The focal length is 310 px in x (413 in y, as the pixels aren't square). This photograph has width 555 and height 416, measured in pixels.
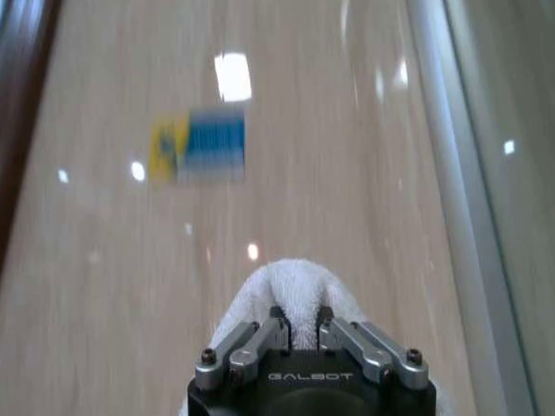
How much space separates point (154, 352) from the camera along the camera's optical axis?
0.301 meters

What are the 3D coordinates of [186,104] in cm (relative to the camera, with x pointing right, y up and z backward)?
(-10.9, 9.4, -37.2)

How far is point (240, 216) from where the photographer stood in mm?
327

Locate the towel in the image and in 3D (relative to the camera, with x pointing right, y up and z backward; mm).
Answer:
(295,289), at (13, -41, -205)

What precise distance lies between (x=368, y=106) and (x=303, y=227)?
128mm

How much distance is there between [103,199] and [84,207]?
23mm

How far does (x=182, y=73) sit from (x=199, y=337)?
24.1 cm

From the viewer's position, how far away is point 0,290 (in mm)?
339

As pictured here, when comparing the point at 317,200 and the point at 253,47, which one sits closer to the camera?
the point at 317,200

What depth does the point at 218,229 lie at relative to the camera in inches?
12.83

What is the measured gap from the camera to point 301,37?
0.380 metres

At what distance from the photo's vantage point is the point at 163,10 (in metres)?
0.423

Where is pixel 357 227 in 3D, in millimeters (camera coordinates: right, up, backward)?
(82, -14, -309)

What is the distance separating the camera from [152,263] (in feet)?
1.069

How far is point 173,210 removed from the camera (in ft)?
1.110

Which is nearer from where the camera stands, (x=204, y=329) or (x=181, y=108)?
(x=204, y=329)

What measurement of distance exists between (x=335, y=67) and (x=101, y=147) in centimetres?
29.2
